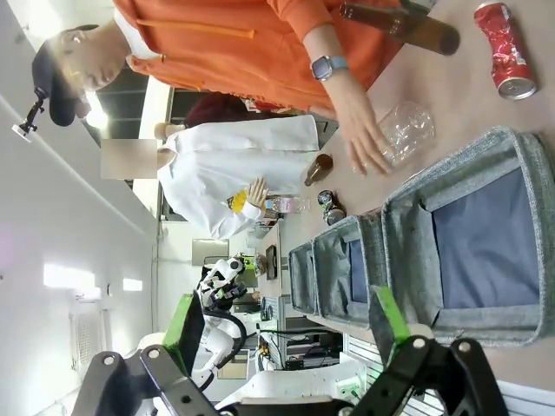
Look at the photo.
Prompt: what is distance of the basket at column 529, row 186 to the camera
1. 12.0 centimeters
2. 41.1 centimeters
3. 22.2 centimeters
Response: 3

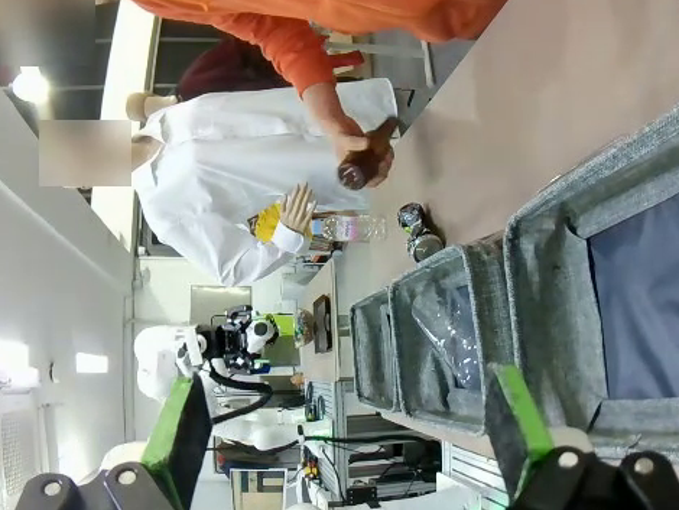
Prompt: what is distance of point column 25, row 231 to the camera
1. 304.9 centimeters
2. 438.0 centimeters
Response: 1

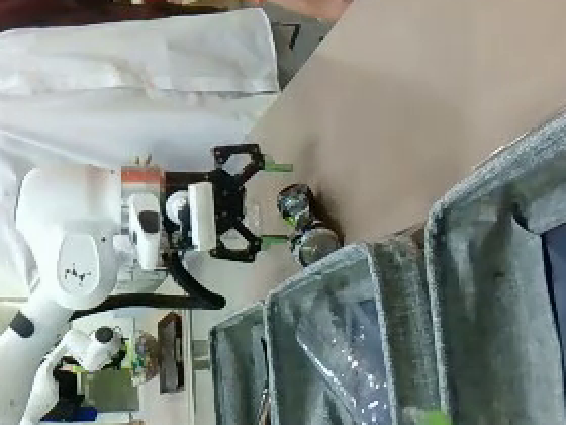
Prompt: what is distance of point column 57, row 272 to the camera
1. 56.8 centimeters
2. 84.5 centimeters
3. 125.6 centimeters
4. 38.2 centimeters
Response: 2

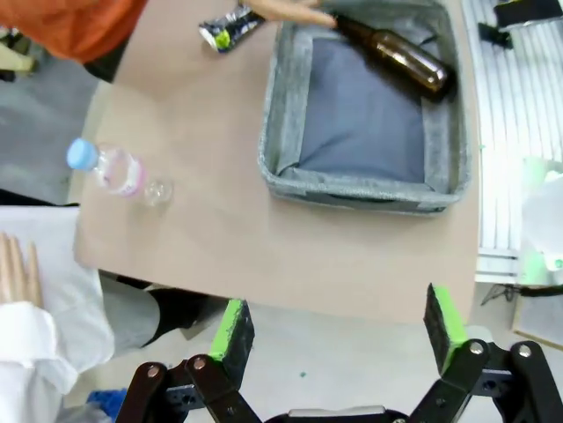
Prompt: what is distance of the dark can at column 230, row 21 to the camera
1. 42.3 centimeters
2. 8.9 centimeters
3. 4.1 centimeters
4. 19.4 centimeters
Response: 1

